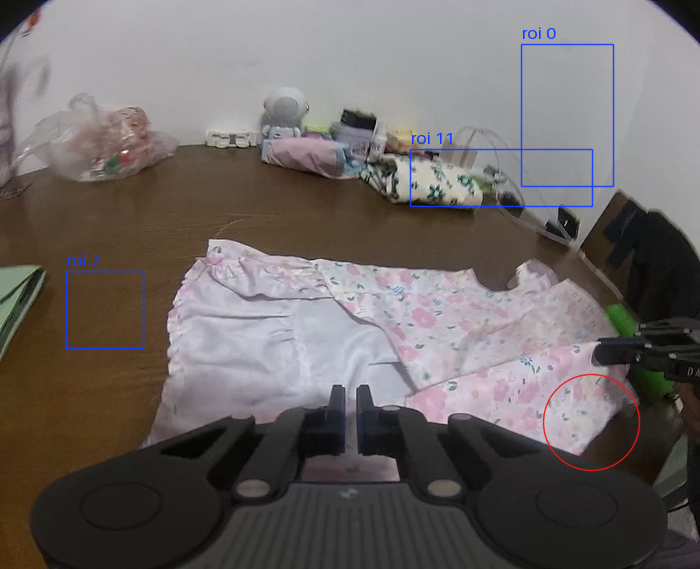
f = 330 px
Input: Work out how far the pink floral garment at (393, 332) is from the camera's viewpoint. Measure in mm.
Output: From the viewpoint of this photo, the pink floral garment at (393, 332) is 261 millimetres away.
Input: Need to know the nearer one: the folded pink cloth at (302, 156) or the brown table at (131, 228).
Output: Measured from the camera, the closer of the folded pink cloth at (302, 156) and the brown table at (131, 228) is the brown table.
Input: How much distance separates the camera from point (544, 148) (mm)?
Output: The picture puts point (544, 148) at a depth of 795 millimetres.
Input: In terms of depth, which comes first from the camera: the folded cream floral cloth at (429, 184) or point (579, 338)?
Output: Between the folded cream floral cloth at (429, 184) and point (579, 338), the one closer to the camera is point (579, 338).
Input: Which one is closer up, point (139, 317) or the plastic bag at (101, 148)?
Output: When point (139, 317) and the plastic bag at (101, 148) are compared by distance to the camera, the closer is point (139, 317).
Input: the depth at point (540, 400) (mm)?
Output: The depth of point (540, 400) is 227 millimetres.
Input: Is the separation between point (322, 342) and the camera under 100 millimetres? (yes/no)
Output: no
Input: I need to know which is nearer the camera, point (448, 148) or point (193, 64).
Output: Between point (448, 148) and point (193, 64), the one that comes first in depth is point (193, 64).
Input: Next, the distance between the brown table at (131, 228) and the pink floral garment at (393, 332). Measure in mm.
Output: The direct distance between the brown table at (131, 228) and the pink floral garment at (393, 332) works out to 307 millimetres.
